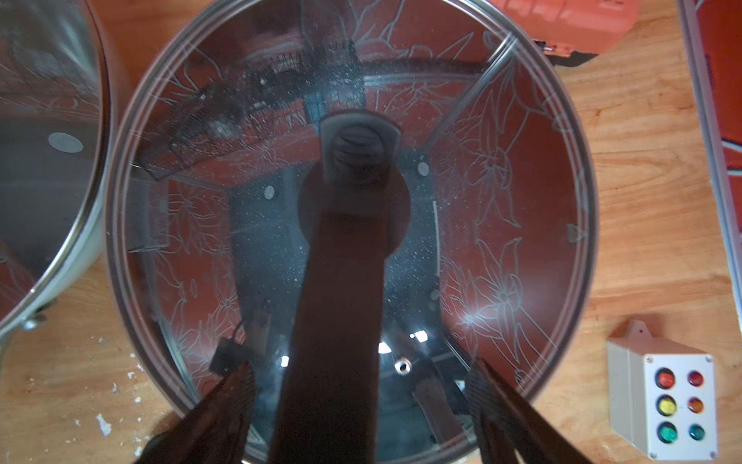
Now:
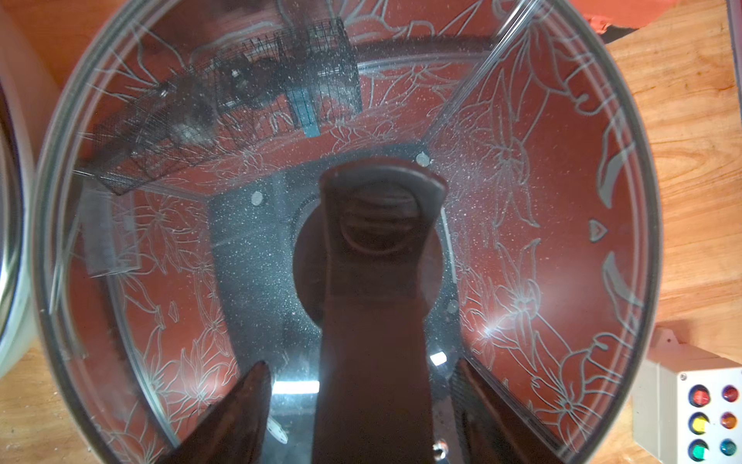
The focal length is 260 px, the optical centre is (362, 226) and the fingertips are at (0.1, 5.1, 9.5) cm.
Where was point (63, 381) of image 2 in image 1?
[123, 313]
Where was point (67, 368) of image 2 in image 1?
[126, 304]
